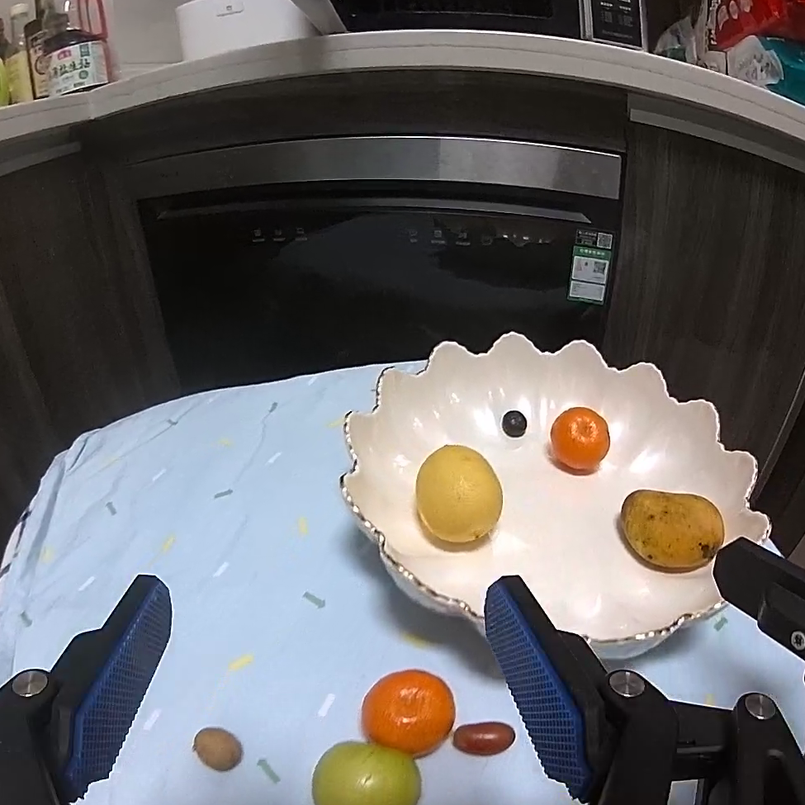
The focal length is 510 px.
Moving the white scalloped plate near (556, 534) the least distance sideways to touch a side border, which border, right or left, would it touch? Right
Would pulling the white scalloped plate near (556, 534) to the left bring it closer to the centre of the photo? Yes
